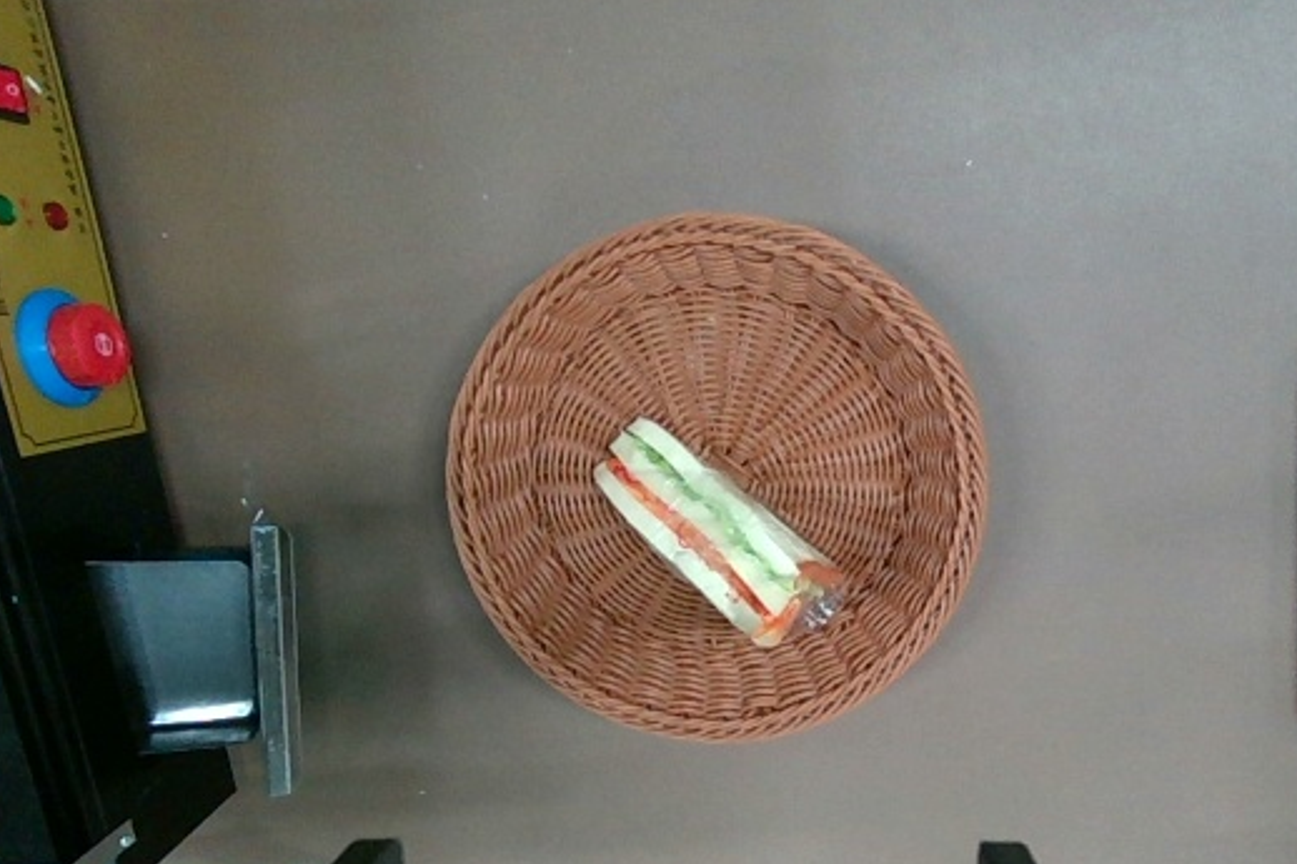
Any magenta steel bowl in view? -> no
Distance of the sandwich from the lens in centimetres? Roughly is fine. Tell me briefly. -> Approximately 49 cm.
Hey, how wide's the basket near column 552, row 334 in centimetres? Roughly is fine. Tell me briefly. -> 29 cm, roughly.
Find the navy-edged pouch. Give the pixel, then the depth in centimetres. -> No navy-edged pouch in view, so I can't say.
